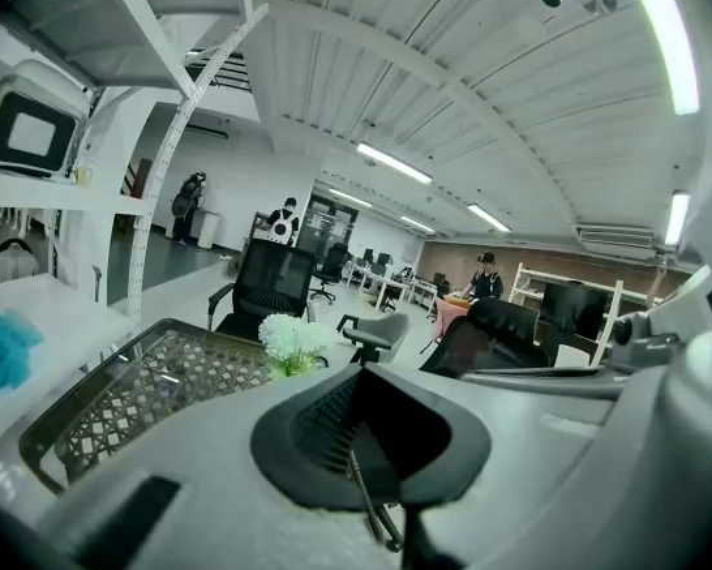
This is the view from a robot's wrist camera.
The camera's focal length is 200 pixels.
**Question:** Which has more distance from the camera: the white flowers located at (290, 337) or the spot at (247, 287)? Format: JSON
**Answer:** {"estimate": "spot at (247, 287)"}

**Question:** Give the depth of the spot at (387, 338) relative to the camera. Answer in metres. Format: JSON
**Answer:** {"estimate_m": 1.23}

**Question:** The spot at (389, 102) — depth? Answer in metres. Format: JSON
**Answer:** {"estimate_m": 1.76}

